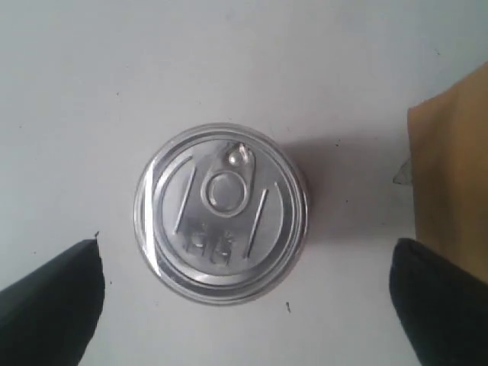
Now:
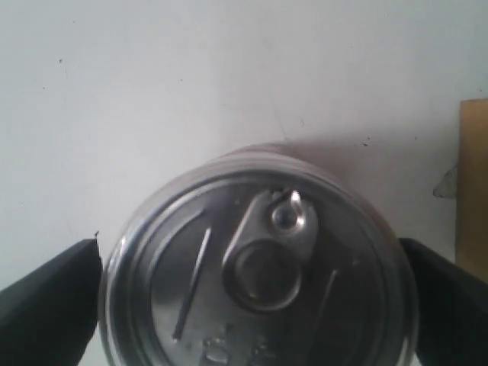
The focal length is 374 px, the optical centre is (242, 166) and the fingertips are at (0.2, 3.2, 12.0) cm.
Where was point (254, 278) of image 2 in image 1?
[220, 194]
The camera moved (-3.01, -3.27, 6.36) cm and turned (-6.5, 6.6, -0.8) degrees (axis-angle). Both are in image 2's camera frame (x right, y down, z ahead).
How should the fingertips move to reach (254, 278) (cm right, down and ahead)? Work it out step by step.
In image 1: (220, 194)
Lens distortion: small
Corrected for the turn = (220, 194) rotated by (6.5, -6.6, 0.8) degrees = (176, 151)
Disparity in y = 151 − 278 = -127 px
Pixels from centre = 151 − 166 = -15 px
Depth = (focal length × move down − pixels from centre × move ahead) ÷ disparity = (374 × (-3.27) − (-15) × 6.36) ÷ (-127) = (-1222.98 − (-95.4)) ÷ (-127) = -1127.58 ÷ (-127) = 8.9 cm
Right of the camera = (x − centre x) × depth ÷ focal length = (254 − 242) × 8.9 ÷ 374 = 0.3 cm
Down from the camera = (y − centre y) × depth ÷ focal length = (278 − 166) × 8.9 ÷ 374 = 2.7 cm
From the fingertips = (right, down, depth) − fingertips = (0.3, 2.7, 8.9) − (0.2, 3.2, 12.0) = (0.1, -0.5, -3.1) cm
If I closed now, would that point be between the fingertips? maybe
